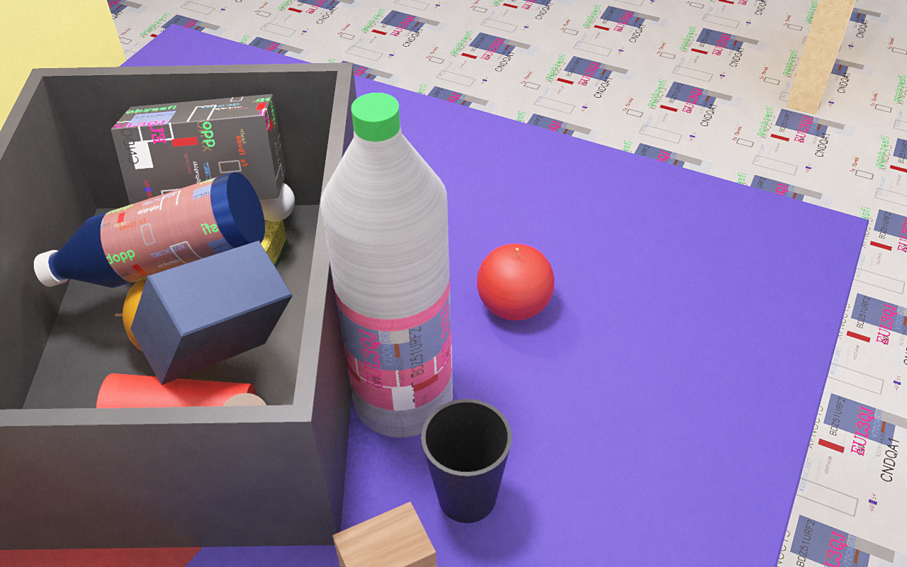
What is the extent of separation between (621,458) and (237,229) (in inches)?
14.47

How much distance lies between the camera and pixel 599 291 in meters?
0.892

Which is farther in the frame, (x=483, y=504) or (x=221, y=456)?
(x=483, y=504)

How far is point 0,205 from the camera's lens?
0.773m

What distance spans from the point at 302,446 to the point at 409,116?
1.842 feet

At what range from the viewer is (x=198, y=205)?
0.747 m

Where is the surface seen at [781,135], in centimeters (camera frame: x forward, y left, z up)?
(245.2, -87.1, 39.4)

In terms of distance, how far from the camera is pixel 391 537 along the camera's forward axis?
2.136 feet

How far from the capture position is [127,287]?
90.1cm

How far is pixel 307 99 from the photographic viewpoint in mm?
877

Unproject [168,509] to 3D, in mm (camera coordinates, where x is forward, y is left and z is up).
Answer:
(675, 208, -166)

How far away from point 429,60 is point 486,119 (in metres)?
1.703

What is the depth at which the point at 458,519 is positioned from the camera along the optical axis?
2.377 ft

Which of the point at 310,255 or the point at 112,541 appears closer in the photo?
the point at 112,541

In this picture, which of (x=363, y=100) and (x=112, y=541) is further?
(x=112, y=541)

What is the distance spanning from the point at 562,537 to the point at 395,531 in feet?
0.471

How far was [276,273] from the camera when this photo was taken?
74.0cm

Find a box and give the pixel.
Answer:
[200,145]
